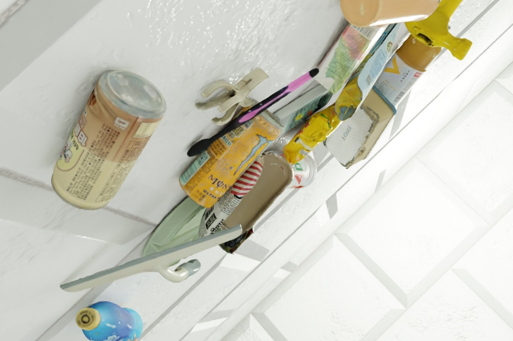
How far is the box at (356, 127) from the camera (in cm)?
105.0
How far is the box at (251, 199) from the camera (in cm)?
76.1
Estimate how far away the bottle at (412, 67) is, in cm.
101.4
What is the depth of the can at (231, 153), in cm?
70.0
